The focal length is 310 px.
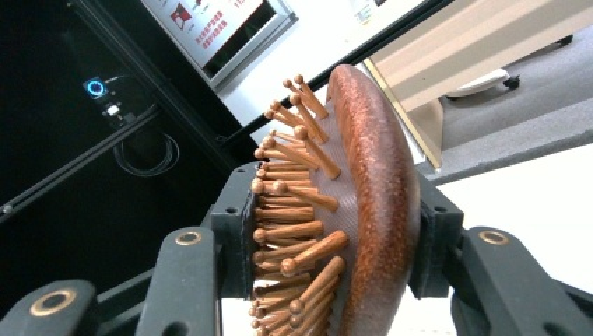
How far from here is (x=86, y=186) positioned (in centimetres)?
116.1

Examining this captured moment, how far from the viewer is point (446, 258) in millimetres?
81

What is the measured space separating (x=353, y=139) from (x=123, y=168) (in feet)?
4.629

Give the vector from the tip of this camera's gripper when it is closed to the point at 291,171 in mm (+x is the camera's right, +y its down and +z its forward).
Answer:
(-10, -5, 1)

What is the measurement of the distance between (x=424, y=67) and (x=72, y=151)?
1.390 meters

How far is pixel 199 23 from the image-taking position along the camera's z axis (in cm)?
137.9

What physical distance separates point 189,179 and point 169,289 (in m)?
1.467

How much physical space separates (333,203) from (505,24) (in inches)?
49.30

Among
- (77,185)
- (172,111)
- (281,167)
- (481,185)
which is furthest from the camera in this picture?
(172,111)

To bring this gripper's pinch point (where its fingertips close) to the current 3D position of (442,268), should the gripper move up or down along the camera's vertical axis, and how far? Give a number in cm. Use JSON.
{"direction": "down", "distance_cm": 2.1}

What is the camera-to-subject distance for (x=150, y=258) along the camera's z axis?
49.47 inches

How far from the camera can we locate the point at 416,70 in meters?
1.204

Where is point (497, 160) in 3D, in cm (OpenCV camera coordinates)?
(80.1, -2.9, 120.0)

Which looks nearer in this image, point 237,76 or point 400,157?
point 400,157

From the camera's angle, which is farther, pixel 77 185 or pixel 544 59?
pixel 544 59

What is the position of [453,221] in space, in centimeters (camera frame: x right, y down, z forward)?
(4.1, 1.4, 7.9)

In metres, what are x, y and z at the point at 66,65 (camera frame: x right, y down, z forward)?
(-0.904, -0.404, 1.189)

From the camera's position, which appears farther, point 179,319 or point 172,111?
point 172,111

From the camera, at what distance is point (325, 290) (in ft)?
0.264

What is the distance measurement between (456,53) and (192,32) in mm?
1143

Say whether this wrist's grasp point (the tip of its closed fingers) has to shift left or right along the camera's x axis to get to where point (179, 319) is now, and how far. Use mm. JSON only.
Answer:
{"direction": "left", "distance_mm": 29}

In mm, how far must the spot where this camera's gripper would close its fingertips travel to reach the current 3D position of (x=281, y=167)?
16

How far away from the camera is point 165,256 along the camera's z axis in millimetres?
70

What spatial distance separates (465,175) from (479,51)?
1.603 ft

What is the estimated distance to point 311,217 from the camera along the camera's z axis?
93 millimetres

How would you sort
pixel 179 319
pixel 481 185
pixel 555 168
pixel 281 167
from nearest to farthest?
pixel 179 319
pixel 281 167
pixel 555 168
pixel 481 185

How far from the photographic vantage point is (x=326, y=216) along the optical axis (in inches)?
3.51
